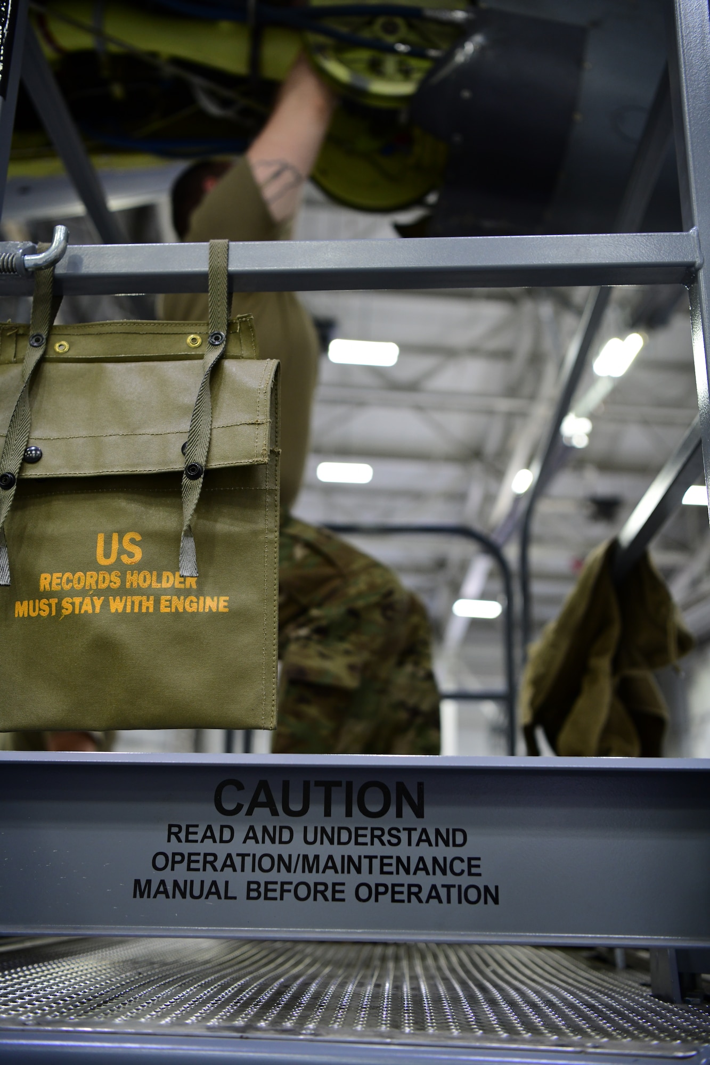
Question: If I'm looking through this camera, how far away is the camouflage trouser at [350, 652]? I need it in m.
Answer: Roughly 1.96 metres.

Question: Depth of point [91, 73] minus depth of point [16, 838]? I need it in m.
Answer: 0.92 metres behind.

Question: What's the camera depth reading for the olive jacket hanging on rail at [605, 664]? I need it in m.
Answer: Close to 1.99 metres.

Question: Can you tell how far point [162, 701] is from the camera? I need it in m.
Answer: Looks like 1.35 metres.

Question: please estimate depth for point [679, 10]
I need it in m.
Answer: The camera is 1.45 metres from point [679, 10].

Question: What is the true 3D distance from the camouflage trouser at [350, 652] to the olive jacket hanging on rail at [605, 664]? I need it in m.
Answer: ~0.39 metres

